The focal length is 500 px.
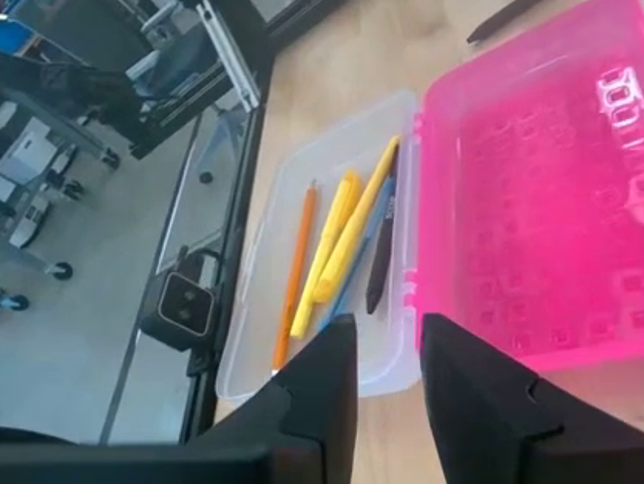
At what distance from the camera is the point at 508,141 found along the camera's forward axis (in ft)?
1.014

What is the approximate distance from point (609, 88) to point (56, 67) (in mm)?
697

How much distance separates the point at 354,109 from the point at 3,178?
4.203 metres

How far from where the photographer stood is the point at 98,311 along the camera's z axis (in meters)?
2.895

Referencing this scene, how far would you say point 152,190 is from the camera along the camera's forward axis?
11.212ft

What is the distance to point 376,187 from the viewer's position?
0.356 meters

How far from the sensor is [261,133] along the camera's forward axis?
1.908ft

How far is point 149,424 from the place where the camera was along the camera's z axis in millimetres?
1929

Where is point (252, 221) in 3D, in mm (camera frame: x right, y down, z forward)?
(-65, -19, 475)

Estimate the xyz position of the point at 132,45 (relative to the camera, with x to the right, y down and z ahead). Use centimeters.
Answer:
(-95.3, -98.8, 256.5)

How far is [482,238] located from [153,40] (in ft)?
9.019

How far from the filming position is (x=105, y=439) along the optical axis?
6.771 ft

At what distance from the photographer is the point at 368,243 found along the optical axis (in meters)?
0.341

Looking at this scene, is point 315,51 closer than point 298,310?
No

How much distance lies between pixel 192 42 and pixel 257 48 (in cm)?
184.3

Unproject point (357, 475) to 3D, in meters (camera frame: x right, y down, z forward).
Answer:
(0.018, 0.119, 0.248)

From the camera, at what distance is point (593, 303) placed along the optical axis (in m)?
0.216

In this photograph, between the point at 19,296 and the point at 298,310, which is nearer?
the point at 298,310

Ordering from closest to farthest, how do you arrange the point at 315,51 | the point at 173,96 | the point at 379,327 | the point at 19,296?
the point at 379,327, the point at 315,51, the point at 173,96, the point at 19,296

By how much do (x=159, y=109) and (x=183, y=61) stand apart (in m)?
1.606

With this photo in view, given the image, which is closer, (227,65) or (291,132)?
(291,132)

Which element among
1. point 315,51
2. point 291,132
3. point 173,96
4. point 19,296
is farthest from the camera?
point 19,296

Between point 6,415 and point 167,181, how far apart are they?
1.661 m
